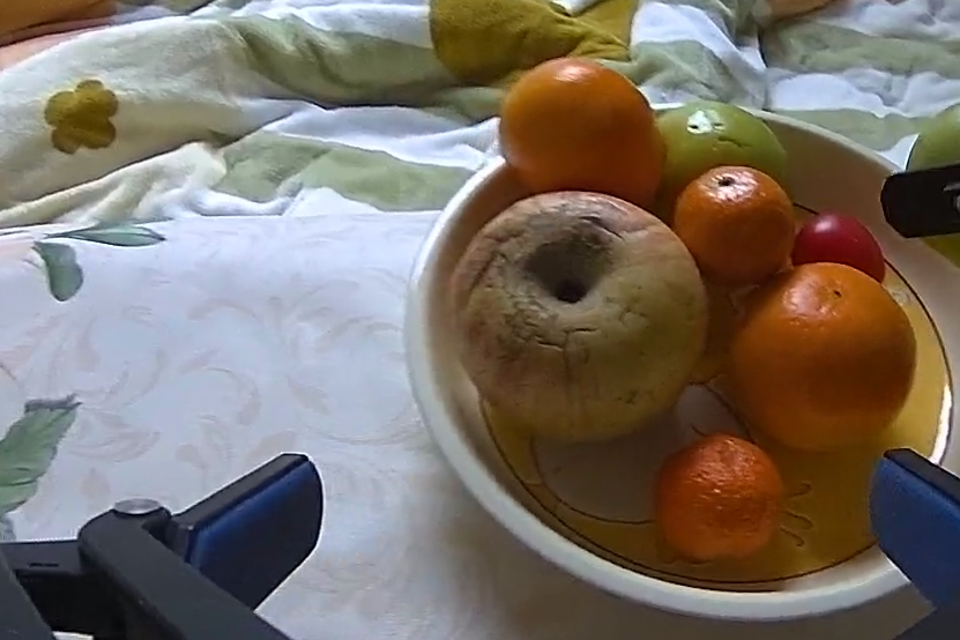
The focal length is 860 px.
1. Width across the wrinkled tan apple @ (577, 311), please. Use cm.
Looks like 6.7 centimeters.
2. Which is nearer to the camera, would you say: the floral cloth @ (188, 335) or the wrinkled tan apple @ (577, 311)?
It looks like the wrinkled tan apple is nearer.
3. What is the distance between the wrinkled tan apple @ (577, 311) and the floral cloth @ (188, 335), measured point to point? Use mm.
approx 150 millimeters
